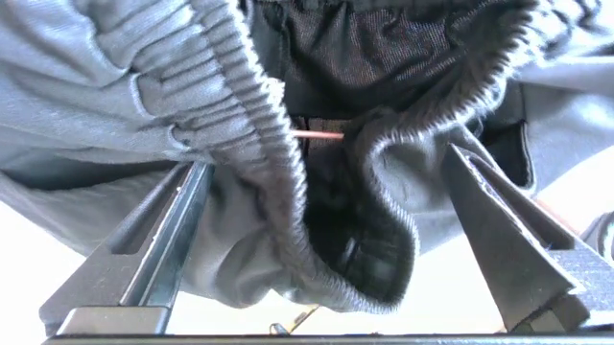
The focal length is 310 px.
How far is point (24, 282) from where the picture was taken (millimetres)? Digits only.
451
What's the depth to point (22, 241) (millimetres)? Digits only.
446
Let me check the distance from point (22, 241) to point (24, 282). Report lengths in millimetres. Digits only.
61
